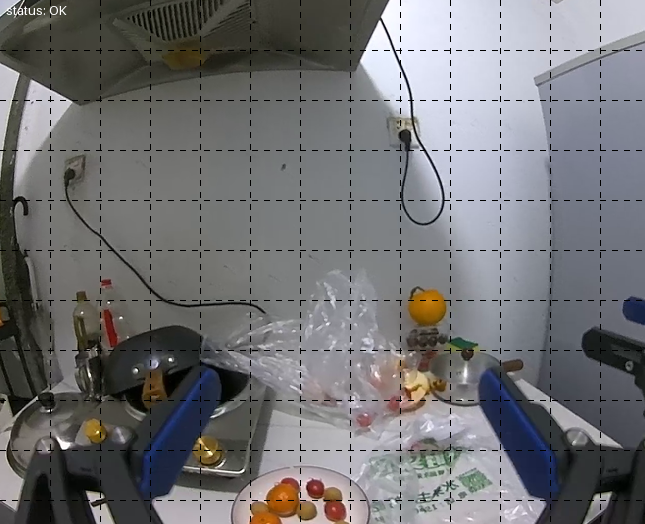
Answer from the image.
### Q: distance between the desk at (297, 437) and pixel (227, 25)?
87.8 cm

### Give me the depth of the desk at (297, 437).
50.7 cm

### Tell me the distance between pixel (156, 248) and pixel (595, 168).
112.5 cm

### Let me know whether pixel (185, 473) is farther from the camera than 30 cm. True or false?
true

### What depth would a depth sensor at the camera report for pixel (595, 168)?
49.1 cm

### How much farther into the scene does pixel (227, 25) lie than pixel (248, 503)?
22.2 cm

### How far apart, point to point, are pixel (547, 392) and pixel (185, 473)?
91.3 cm

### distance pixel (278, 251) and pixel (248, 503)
60.0 cm

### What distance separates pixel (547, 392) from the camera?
66.6 cm

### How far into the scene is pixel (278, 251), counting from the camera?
80.8 cm

